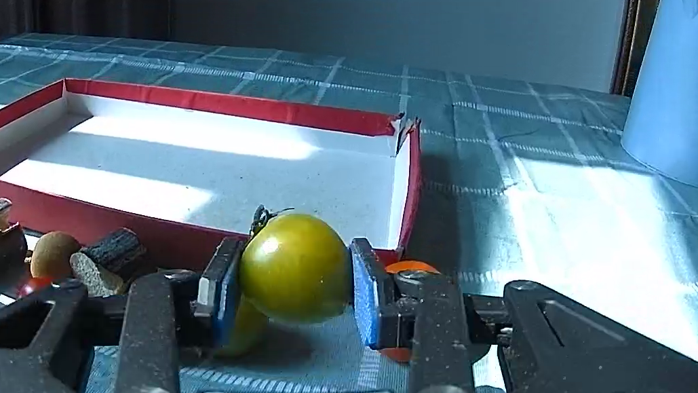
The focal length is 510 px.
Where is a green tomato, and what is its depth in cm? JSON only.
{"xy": [294, 269], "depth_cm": 11.9}
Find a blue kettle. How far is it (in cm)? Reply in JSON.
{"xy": [693, 100], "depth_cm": 38.3}
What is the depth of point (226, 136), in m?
0.425
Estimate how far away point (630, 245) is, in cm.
29.1
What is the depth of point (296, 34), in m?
1.352
